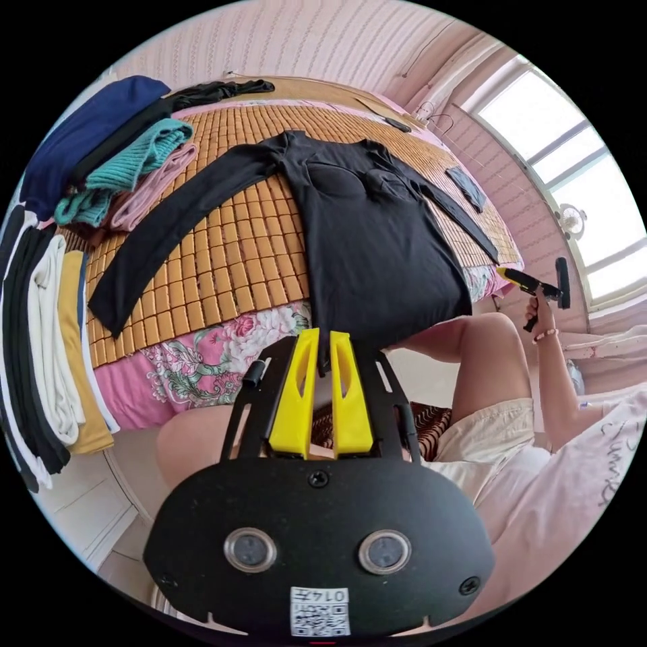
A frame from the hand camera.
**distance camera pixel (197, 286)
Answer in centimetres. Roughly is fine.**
Around 21 cm.

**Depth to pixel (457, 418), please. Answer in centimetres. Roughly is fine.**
Around 31 cm.

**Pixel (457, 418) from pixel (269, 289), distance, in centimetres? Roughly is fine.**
Around 42 cm.

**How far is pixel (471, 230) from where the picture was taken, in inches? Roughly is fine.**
Around 18 in.

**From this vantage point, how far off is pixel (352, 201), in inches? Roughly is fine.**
Around 12 in.

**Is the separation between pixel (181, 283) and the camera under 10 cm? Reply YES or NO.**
NO.

